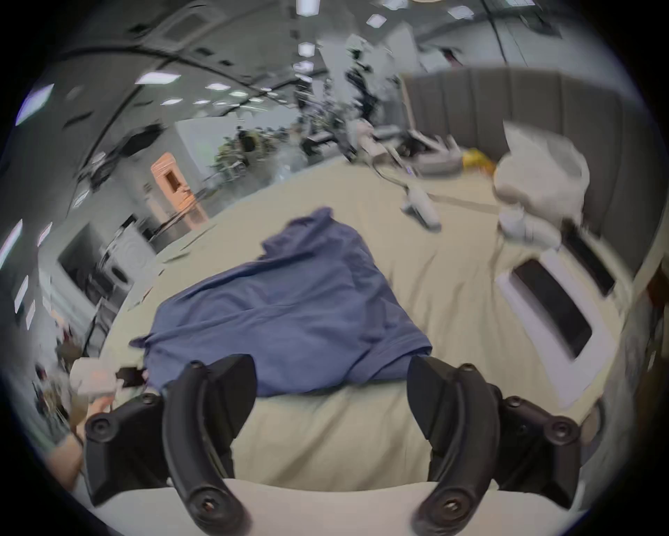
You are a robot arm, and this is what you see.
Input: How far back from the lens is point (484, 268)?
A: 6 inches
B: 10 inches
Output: B: 10 inches
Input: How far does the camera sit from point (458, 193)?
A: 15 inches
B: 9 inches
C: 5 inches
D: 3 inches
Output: A: 15 inches
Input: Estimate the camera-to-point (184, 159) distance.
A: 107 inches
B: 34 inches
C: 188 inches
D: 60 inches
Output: C: 188 inches
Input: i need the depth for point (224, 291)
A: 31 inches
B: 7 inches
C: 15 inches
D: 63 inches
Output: C: 15 inches
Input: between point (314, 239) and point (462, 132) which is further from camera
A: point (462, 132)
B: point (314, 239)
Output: A: point (462, 132)
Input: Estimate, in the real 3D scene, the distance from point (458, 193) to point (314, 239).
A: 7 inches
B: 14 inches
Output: B: 14 inches
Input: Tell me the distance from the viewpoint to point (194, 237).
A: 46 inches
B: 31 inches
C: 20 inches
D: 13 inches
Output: B: 31 inches
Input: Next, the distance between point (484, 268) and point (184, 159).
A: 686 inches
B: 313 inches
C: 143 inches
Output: B: 313 inches
